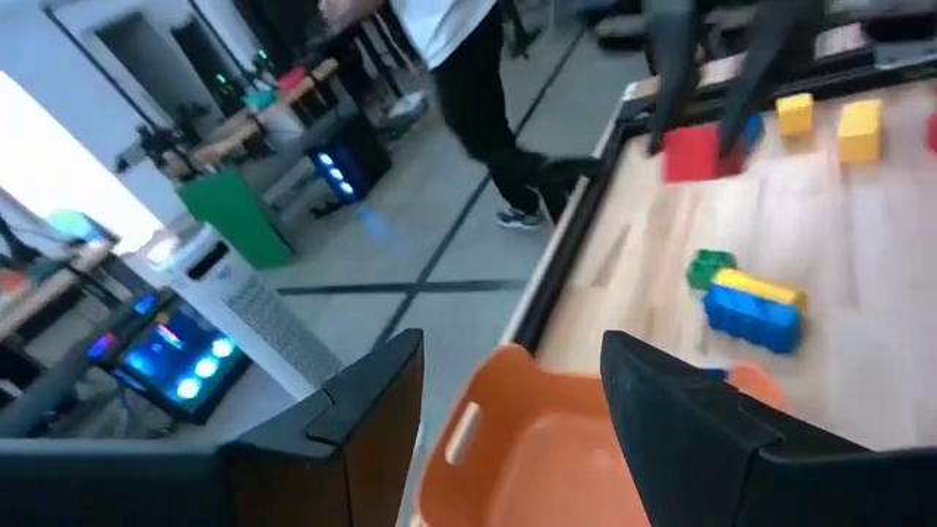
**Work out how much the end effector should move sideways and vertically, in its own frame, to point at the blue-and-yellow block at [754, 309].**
right: 0.196 m / down: 0.091 m

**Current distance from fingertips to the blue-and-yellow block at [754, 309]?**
approximately 0.308 m

